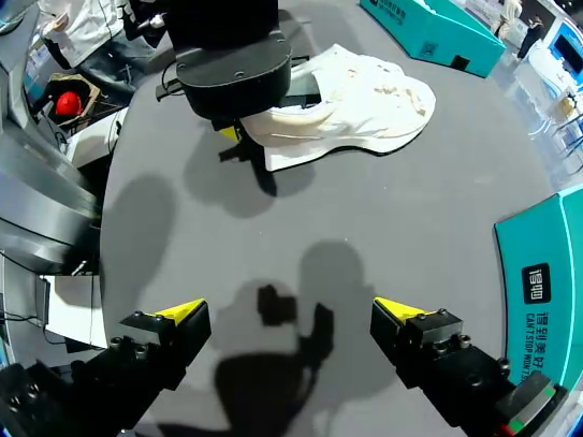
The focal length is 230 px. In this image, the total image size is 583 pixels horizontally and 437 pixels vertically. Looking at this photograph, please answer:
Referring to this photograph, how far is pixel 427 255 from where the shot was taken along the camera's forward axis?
25.0cm

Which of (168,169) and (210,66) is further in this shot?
(168,169)

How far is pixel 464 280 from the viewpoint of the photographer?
0.781 ft

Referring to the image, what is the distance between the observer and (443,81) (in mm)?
355

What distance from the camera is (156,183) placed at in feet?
0.93

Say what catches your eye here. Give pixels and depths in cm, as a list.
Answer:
- shoe [360, 113]: 24.2 cm

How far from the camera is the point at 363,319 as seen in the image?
0.23 m

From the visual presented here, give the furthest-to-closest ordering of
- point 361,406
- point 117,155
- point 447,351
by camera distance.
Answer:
point 117,155, point 361,406, point 447,351

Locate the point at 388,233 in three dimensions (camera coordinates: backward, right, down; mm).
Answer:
(-260, 118, 18)

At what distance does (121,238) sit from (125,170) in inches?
4.57

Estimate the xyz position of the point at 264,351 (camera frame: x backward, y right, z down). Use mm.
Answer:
(-221, -29, 148)

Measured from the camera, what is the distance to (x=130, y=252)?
0.25m

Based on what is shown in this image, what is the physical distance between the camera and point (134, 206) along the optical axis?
0.27 metres

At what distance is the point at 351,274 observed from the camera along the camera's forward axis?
24.6cm

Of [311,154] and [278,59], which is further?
[311,154]

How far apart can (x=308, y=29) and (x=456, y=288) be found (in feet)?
1.94

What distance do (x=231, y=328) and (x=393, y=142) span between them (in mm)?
314
